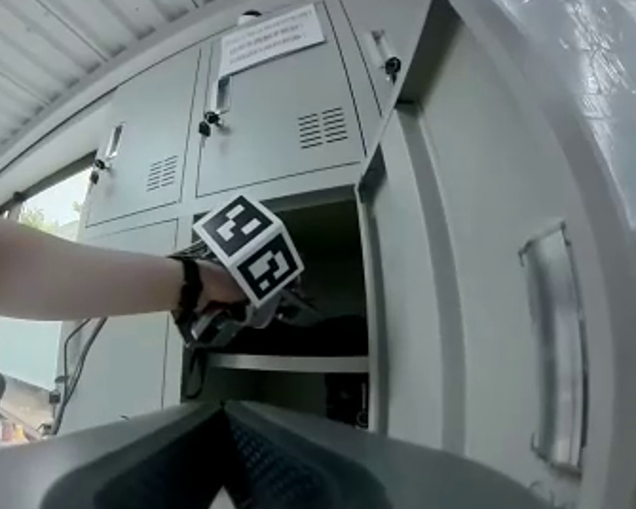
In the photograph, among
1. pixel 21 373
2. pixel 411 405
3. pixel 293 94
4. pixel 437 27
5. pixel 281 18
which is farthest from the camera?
pixel 21 373

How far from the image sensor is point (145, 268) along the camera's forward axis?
23.4cm

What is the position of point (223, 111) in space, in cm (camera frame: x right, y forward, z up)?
(-15.5, 45.2, 25.5)

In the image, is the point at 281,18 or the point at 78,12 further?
the point at 78,12

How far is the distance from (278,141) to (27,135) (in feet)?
7.691

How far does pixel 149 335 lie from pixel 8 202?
3.229m

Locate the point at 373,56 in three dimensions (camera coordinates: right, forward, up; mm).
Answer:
(103, 419, 312)

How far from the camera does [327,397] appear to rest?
48.8 cm

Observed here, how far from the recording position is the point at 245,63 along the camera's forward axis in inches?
18.69

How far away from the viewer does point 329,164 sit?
38.1 cm

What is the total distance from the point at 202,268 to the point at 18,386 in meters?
2.460

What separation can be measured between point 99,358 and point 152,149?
0.402m

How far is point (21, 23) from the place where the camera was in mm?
764

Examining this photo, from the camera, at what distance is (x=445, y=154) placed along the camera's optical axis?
19.9cm

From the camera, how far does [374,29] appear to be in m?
0.437

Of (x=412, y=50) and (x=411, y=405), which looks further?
(x=411, y=405)

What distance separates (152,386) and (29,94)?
2351mm

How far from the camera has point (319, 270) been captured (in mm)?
738

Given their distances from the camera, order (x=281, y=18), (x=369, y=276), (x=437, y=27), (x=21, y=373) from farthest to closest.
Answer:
(x=21, y=373) → (x=281, y=18) → (x=369, y=276) → (x=437, y=27)

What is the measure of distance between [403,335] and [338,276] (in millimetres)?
457

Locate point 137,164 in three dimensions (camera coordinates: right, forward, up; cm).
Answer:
(-34.1, 46.6, 18.1)

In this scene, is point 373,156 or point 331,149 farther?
point 331,149

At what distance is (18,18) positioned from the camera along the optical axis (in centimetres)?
72.3
